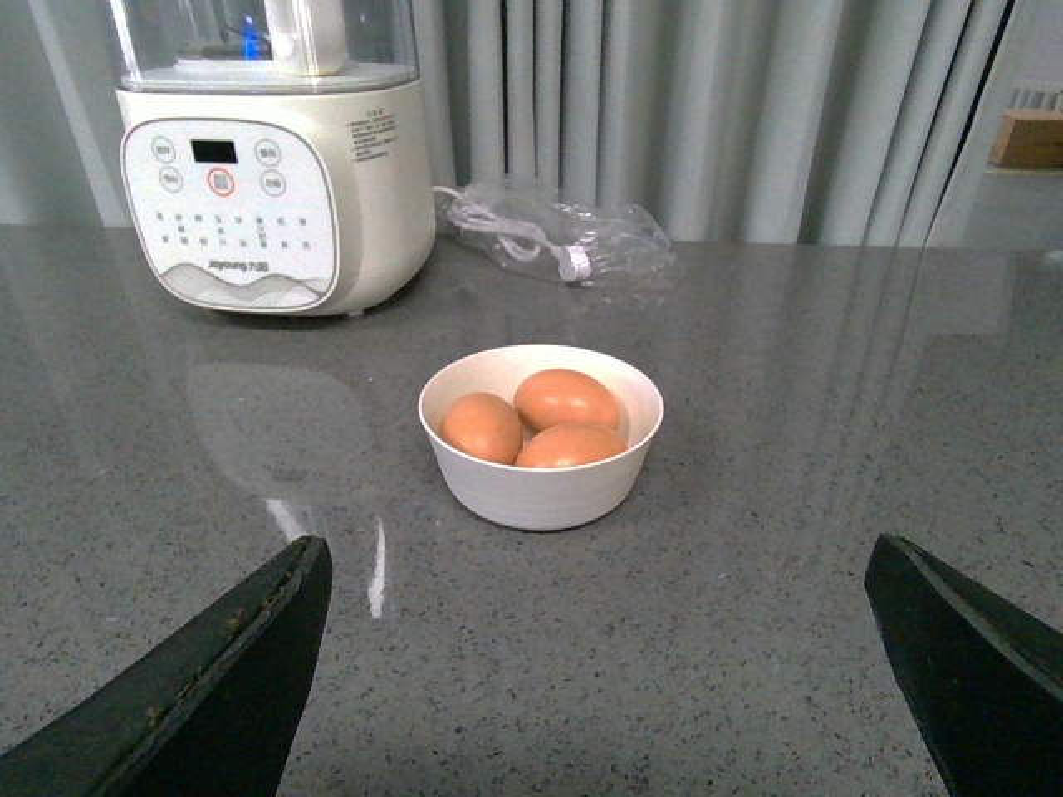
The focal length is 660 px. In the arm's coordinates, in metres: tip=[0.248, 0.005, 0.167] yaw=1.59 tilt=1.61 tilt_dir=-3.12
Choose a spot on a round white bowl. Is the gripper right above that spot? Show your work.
Round white bowl: at (540, 490)
Going straight down, the gripper lands: below the image
Gap right in the image: about -0.007 m
Gap up in the image: about 0.157 m
Image right, in the arm's axes = (cos(yaw), sin(yaw)) = (cos(1.59), sin(1.59)) = (-0.019, 1.000)
Image up, in the arm's axes = (-sin(yaw), cos(yaw)) = (-1.000, -0.019)
Move = gap right * image right + gap up * image up = -0.007 * (-0.019, 1.000) + 0.157 * (-1.000, -0.019) = (-0.157, -0.010) m
Goal = tip + move = (0.248, 0.005) + (-0.157, -0.010) = (0.091, -0.005) m
Length of the move = sqrt((-0.157)^2 + (-0.010)^2) = 0.157 m
Lined up (within 0.02 m)? 0.157 >= 0.02, so no
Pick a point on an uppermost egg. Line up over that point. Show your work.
Uppermost egg: at (567, 404)
Going straight down, the gripper lands: below the image
Gap right in the image: about 0.007 m
Gap up in the image: about 0.228 m
Image right, in the arm's axes = (cos(yaw), sin(yaw)) = (cos(1.59), sin(1.59)) = (-0.019, 1.000)
Image up, in the arm's axes = (-sin(yaw), cos(yaw)) = (-1.000, -0.019)
Move = gap right * image right + gap up * image up = 0.007 * (-0.019, 1.000) + 0.228 * (-1.000, -0.019) = (-0.228, 0.003) m
Goal = tip + move = (0.248, 0.005) + (-0.228, 0.003) = (0.020, 0.008) m
Length of the move = sqrt((-0.228)^2 + 0.003^2) = 0.228 m
Lined up before the move (within 0.02 m)? 0.228 >= 0.02, so no
